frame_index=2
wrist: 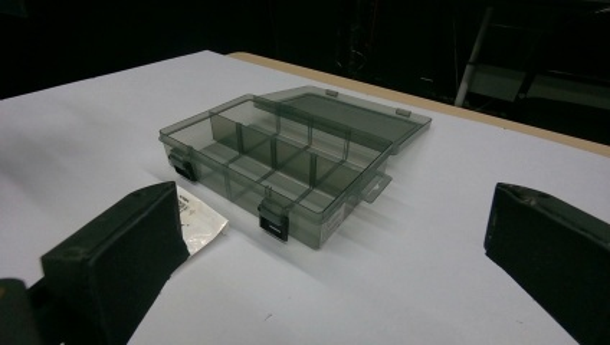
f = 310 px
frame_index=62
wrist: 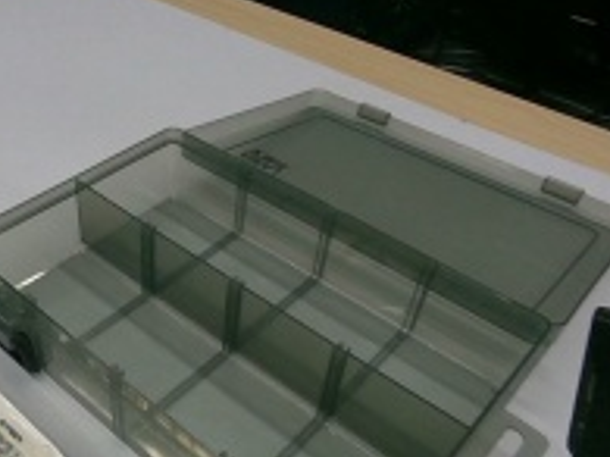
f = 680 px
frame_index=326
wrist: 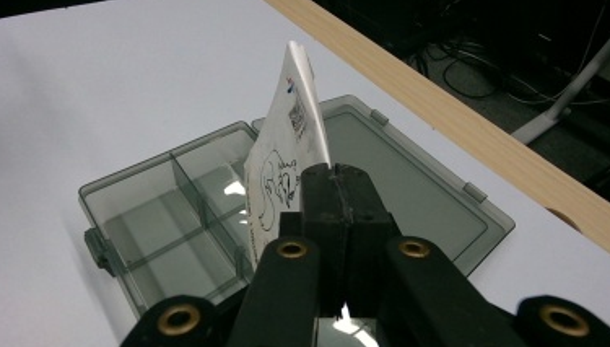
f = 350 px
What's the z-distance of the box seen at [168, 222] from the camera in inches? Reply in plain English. The picture puts the box seen at [168, 222] at a depth of 10 inches.
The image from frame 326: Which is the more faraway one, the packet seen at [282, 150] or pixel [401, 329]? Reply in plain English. Measured from the camera, the farther of the packet seen at [282, 150] and pixel [401, 329] is the packet seen at [282, 150].
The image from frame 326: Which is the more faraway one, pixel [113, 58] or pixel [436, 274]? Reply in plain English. Of the pair pixel [113, 58] and pixel [436, 274], the one farther out is pixel [113, 58].
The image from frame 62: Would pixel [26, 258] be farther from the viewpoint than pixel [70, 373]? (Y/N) Y.
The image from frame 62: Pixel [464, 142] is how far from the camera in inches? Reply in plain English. Pixel [464, 142] lies at roughly 17 inches from the camera.
